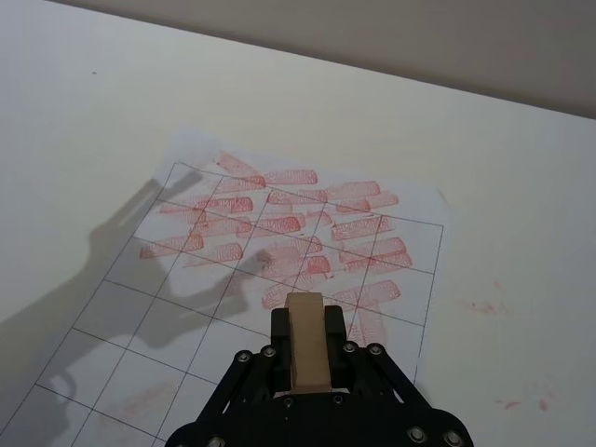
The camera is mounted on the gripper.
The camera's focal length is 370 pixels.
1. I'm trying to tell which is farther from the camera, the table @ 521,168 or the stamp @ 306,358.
The table is further away.
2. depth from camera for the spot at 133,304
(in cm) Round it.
Around 24 centimeters.
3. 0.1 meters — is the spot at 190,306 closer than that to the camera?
No.
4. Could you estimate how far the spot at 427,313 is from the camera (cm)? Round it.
Roughly 21 centimeters.
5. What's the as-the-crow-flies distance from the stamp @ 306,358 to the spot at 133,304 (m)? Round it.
Just about 0.14 meters.
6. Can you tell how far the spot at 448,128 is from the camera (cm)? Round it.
It's 27 centimeters away.
